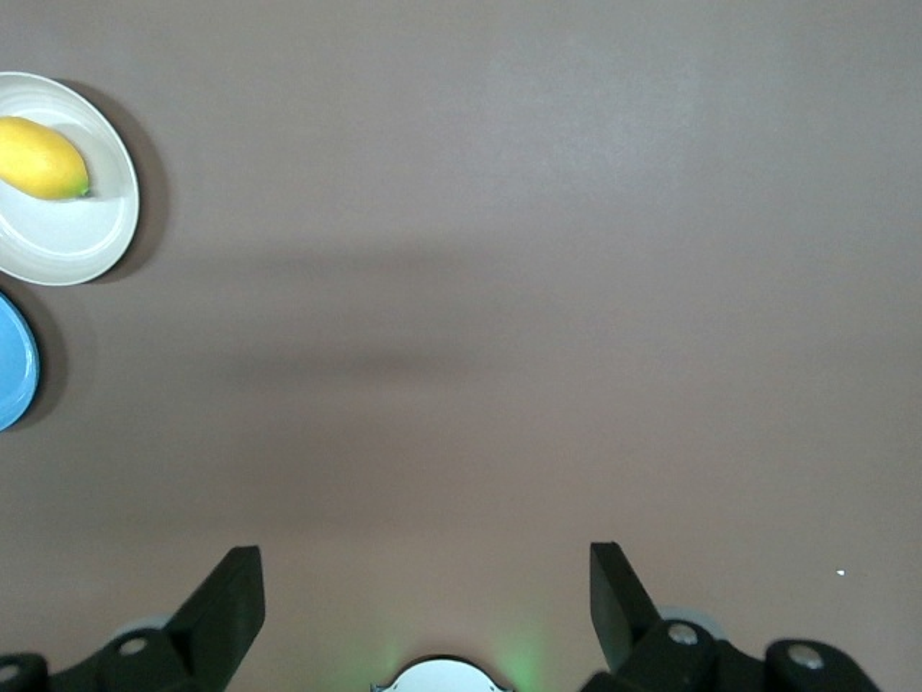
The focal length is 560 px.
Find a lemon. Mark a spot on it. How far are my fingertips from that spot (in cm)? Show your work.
Where the fingertips would meet: at (427, 551), depth ≈ 16.4 cm
Lemon: at (39, 162), depth ≈ 50.0 cm
Forward = object depth - fingertip depth = 50.0 - 16.4 = 33.6 cm
Right of the fingertips ≈ -37.4 cm
Down from the fingertips ≈ -22.8 cm
Total distance = √(forward² + right² + down²) = √(33.6² + (-37.4)² + (-22.8)²) = 55.2 cm
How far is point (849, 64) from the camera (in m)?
0.501
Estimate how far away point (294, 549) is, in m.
0.674
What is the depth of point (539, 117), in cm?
52.5
